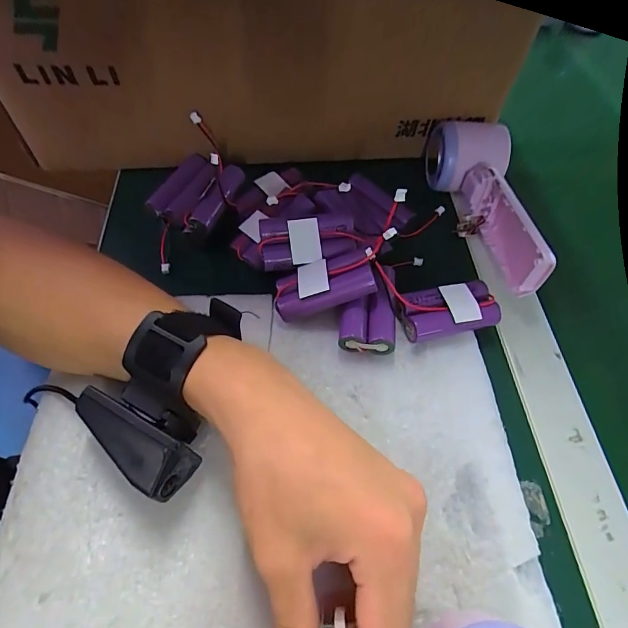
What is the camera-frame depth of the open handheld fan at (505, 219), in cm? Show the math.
Edges: (455, 121), (519, 296)
Physical size across the line of sight ≈ 14.8 cm
Size in pixels = sqrt((519 - 455)^2 + (296 - 121)^2) = 186 px
Focal length ≈ 410 px
Depth = focal length * physical size / size in pixels = 410 * 14.8 / 186 = 32.6 cm
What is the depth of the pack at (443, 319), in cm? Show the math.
Edges: (399, 320), (495, 301)
Physical size across the line of sight ≈ 6.8 cm
Size in pixels = sqrt((495 - 399)^2 + (320 - 301)^2) = 98 px
Depth = focal length * physical size / size in pixels = 410 * 6.8 / 98 = 28.4 cm
